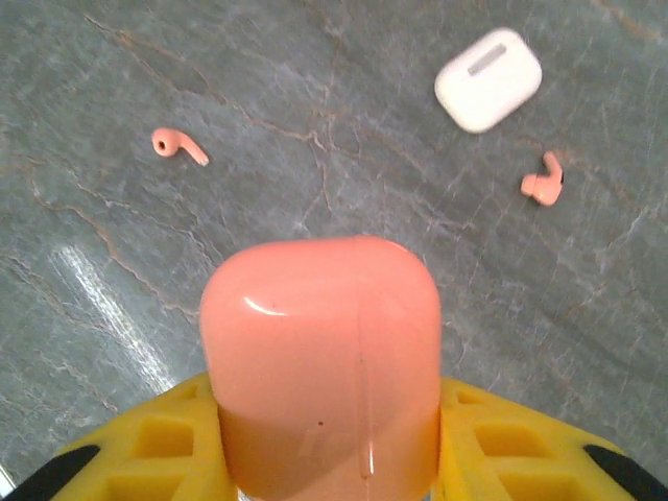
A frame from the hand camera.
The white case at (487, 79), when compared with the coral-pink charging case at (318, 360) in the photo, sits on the right.
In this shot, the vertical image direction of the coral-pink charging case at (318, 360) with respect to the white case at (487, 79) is down.
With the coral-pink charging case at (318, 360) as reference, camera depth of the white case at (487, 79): farther.
